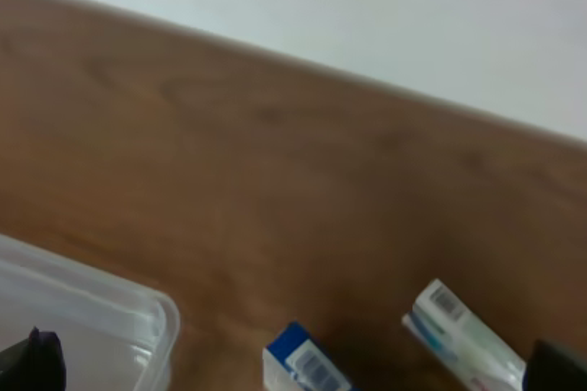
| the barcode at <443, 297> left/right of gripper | Right |
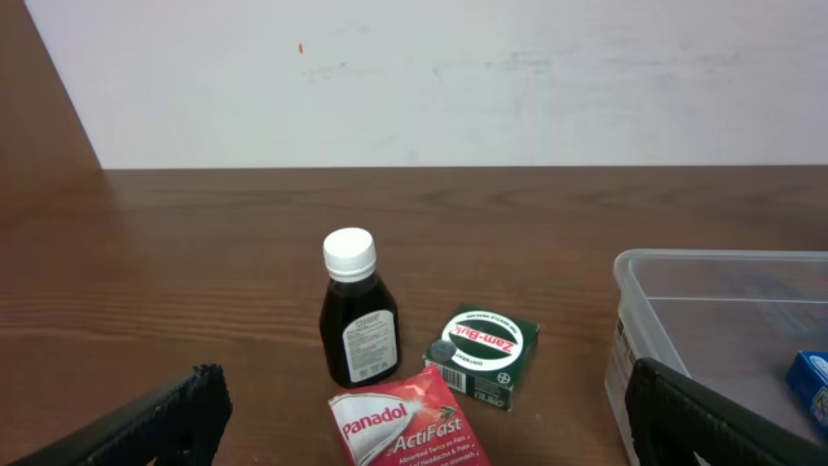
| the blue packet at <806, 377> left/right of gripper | Right |
